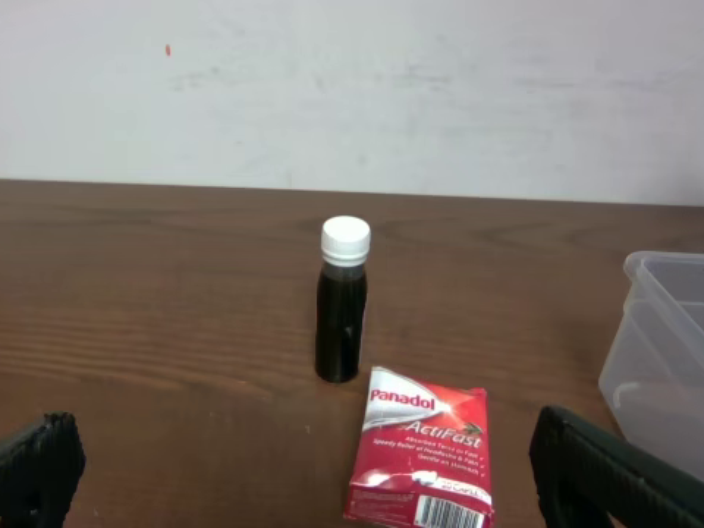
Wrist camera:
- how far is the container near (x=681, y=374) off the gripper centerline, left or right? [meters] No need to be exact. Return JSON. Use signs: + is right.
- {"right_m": 0.20}
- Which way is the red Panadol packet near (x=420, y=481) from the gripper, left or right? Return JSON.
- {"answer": "right"}
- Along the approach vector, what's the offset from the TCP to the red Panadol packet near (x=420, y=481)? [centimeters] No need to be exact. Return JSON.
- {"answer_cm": 9}
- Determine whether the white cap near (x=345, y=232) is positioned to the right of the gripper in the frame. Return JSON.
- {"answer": true}
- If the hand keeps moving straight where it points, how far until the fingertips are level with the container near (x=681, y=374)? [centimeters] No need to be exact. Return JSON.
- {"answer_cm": 12}
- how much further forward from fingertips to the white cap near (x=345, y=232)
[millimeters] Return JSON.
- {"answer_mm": 196}
